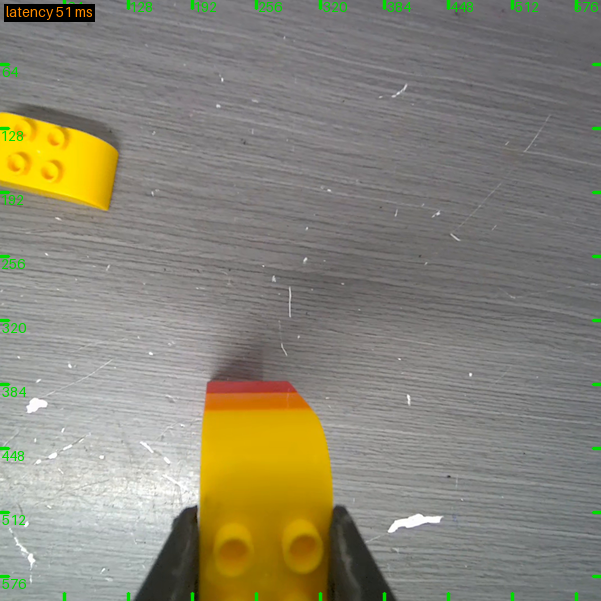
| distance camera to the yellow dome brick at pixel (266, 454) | 10 cm |
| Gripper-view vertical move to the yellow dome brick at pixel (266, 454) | Up |
